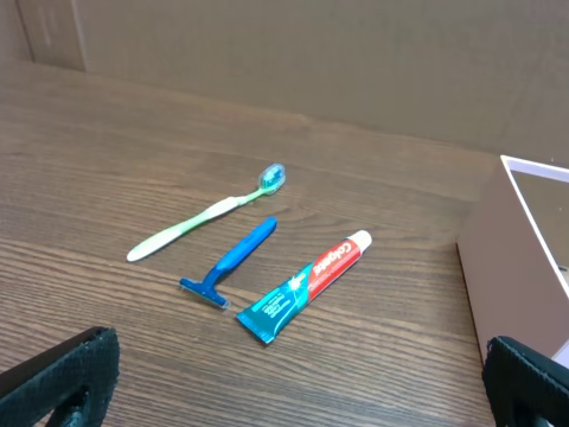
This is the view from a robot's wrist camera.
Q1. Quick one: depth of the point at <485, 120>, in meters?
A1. About 0.558 m

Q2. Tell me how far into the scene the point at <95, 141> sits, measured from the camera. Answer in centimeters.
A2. About 47.2 cm

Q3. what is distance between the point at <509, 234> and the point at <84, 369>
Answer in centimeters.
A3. About 29.2 cm

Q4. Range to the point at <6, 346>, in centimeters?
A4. About 25.1 cm

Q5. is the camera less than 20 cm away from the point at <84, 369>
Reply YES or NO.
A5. YES

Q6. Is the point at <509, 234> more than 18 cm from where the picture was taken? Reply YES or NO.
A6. YES

